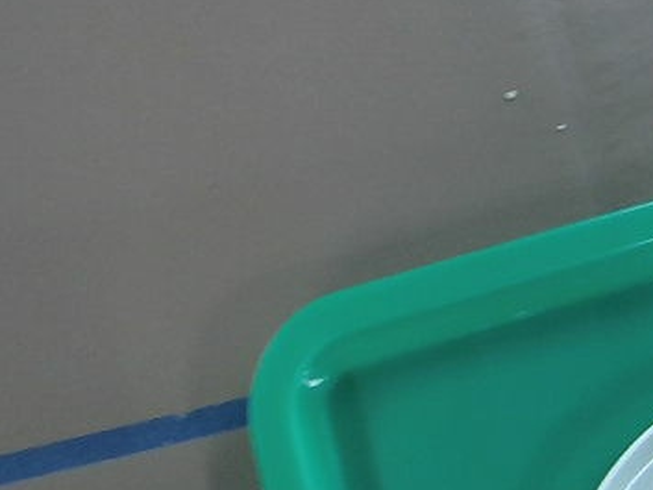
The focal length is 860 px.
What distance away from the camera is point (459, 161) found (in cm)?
32.5

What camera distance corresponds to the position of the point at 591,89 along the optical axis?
1.088 feet

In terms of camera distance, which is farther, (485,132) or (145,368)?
(485,132)

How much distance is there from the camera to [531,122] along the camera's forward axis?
329 mm

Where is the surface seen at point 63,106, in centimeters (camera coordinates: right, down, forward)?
(-9.4, -5.0, 30.8)

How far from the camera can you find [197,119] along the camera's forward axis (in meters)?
0.311

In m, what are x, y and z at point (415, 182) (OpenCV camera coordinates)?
(0.033, -0.024, 0.321)

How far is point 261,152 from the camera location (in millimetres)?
311

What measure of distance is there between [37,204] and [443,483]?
0.171 metres

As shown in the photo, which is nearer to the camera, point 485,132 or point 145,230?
point 145,230

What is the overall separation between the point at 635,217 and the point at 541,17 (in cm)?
9.5

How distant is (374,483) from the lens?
29.8 cm

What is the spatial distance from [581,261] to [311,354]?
0.313ft

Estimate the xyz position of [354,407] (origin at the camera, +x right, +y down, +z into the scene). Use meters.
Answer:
(0.010, 0.056, 0.301)

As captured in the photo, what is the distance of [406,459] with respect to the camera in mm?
301

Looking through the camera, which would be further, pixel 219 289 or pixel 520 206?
pixel 520 206

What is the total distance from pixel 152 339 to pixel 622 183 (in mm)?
184

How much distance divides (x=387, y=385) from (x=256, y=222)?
0.241 ft

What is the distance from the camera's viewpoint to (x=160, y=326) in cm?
29.9

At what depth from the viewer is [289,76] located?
1.048 ft

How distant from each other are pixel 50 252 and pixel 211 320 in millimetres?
61
